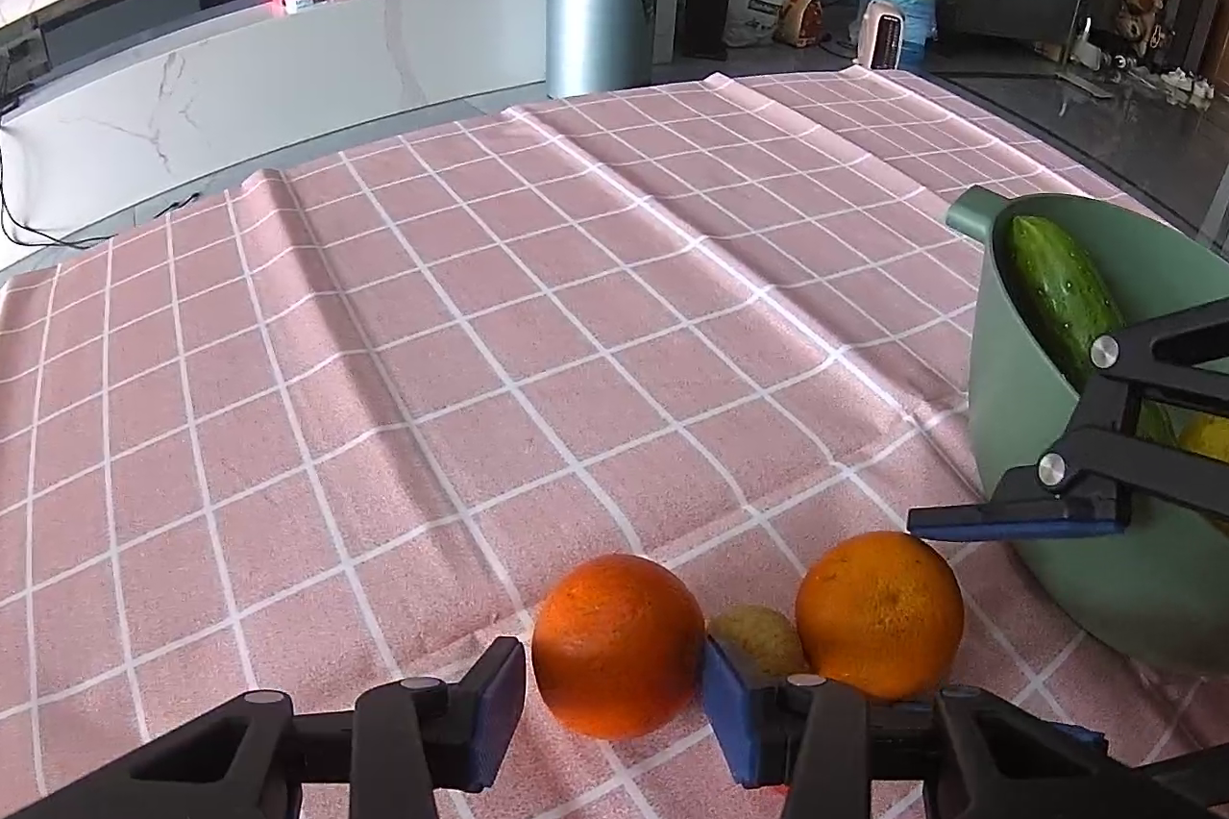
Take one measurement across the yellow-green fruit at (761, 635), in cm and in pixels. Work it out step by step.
True size ≈ 2.4 cm
Endpoints: (725, 611), (807, 666)
Size in the image = √((807 - 725)² + (666 - 611)²) = 99 px
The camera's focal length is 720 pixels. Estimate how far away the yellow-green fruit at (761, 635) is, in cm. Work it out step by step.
Distance = focal length · true size / size in the image = 720 · 2.4 / 99 = 17.5 cm
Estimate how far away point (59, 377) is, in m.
0.254
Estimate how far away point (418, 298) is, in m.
0.288
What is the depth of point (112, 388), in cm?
24.9
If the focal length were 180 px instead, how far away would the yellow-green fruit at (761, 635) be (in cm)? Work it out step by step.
Distance = focal length · true size / size in the image = 180 · 2.4 / 99 = 4.4 cm
